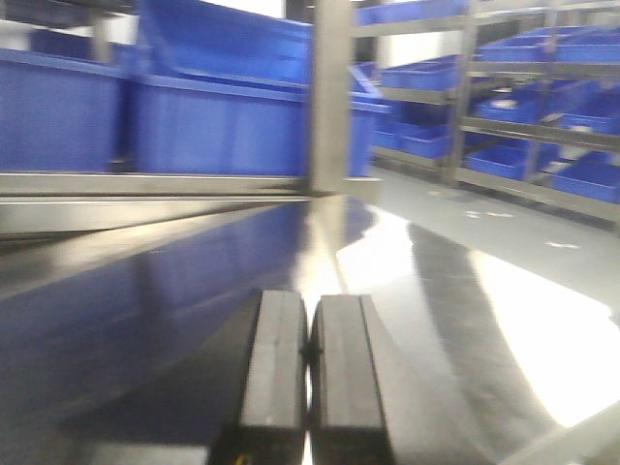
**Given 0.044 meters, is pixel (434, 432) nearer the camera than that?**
no

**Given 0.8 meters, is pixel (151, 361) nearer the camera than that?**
yes

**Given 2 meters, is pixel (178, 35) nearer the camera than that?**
yes

